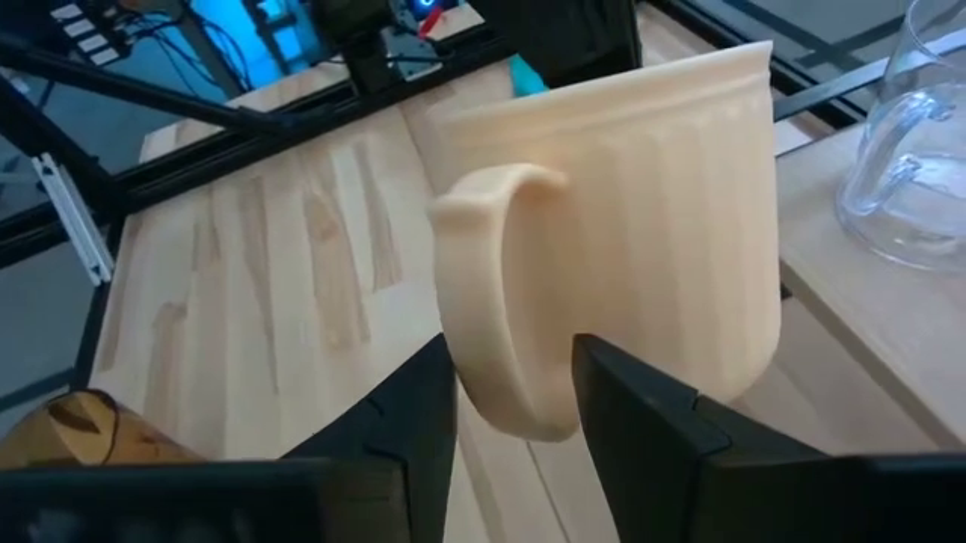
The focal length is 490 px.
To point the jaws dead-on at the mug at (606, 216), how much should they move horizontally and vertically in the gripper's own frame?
1.6 centimeters right, then 3.0 centimeters up
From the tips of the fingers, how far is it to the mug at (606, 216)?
3.5 centimeters
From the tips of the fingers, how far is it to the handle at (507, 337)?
2.3 centimeters
